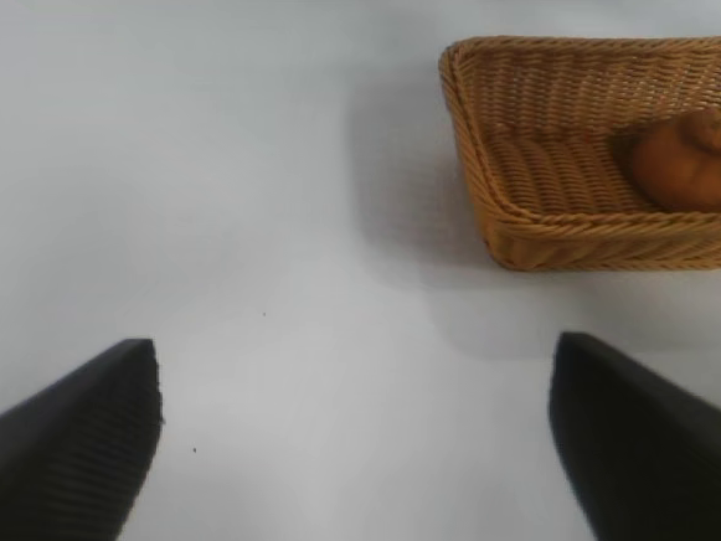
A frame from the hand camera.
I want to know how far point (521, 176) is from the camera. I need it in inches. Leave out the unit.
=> 19.5
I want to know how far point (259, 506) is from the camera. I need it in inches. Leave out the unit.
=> 14.1
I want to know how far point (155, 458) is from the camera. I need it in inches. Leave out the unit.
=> 14.5
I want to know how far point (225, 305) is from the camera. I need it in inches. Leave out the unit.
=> 17.0
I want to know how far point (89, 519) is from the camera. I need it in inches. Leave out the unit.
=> 3.8
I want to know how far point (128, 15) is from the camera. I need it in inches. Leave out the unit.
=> 24.1
